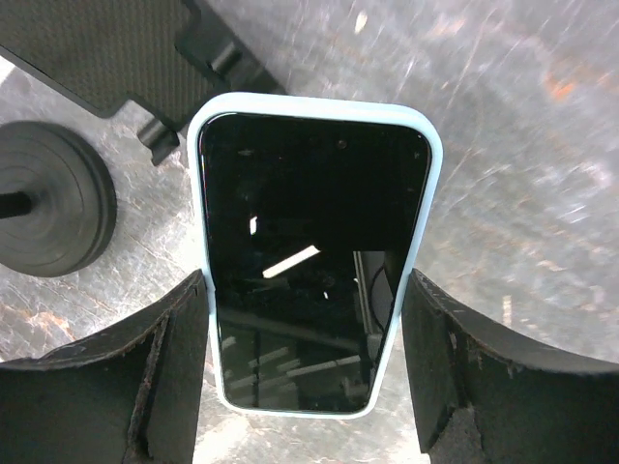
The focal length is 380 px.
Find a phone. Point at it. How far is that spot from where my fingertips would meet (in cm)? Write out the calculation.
Where the fingertips would meet: at (310, 280), depth: about 14.9 cm
Phone: at (312, 188), depth: about 11.8 cm
Forward = object depth - fingertip depth = 11.8 - 14.9 = -3.1 cm
Right of the fingertips: about 0.1 cm
Down from the fingertips: about -3.3 cm
Straight-line distance = sqrt(forward^2 + right^2 + down^2) = sqrt((-3.1)^2 + 0.1^2 + (-3.3)^2) = 4.5 cm
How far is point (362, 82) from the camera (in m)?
0.239
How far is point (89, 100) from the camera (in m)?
0.166
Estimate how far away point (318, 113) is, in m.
0.105
